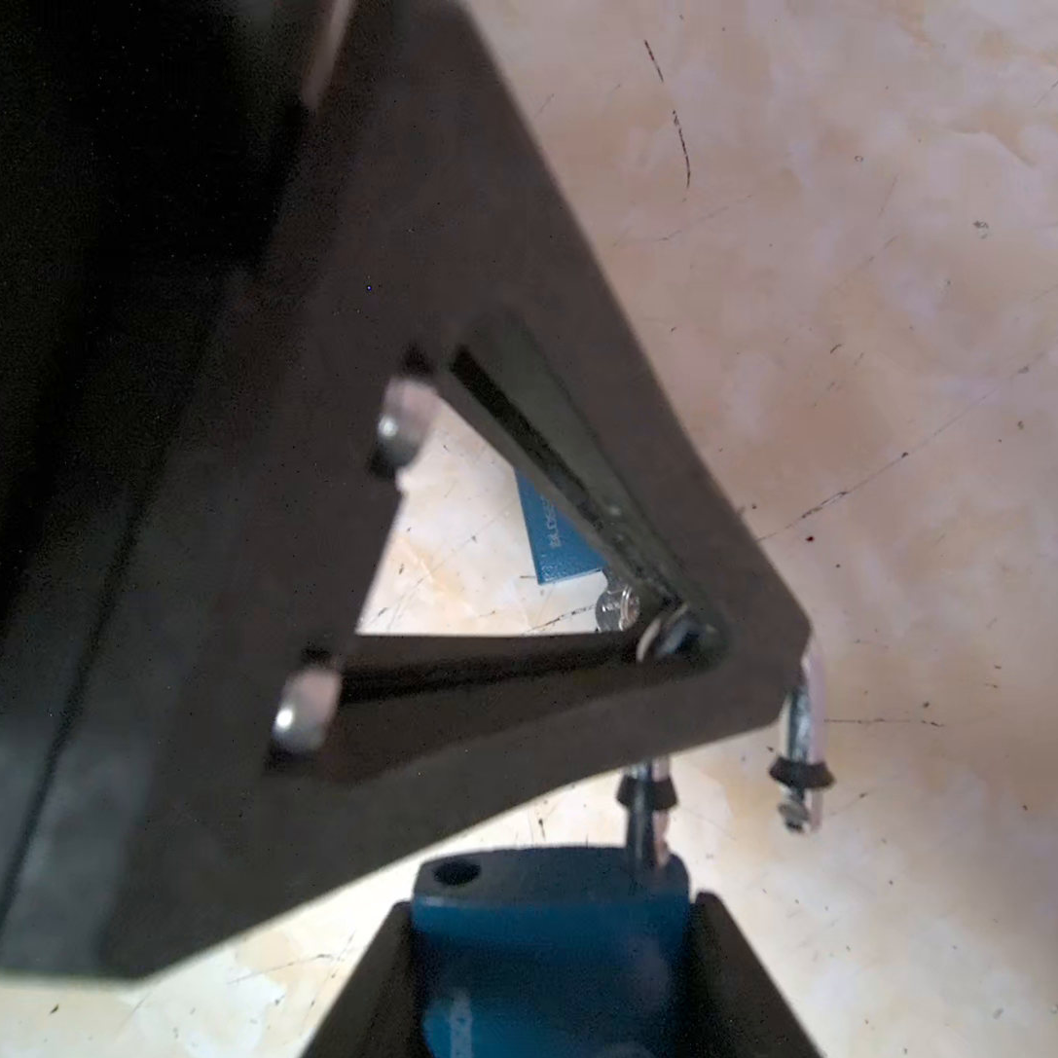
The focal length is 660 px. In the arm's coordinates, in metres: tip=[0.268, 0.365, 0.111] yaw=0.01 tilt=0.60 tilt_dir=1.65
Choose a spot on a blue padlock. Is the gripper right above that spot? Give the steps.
Blue padlock: at (550, 938)
Spot straight below the gripper: (539, 945)
Offset right in the picture ≈ 0.002 m
Offset up in the picture ≈ 0.006 m
Picture right, in the arm's axes = (cos(yaw), sin(yaw)) = (cos(0.01), sin(0.01)) = (1.000, 0.010)
Picture up, in the arm's axes = (-sin(yaw), cos(yaw)) = (-0.010, 1.000)
Move = offset right * picture right + offset up * picture up = 0.002 * (1.000, 0.010) + 0.006 * (-0.010, 1.000) = (0.002, 0.006) m
Target = tip + move = (0.268, 0.365) + (0.002, 0.006) = (0.270, 0.371) m
Length of the move = sqrt(0.002^2 + 0.006^2) = 0.006 m
Lined up (within 0.02 m)? 0.006 < 0.02, so yes
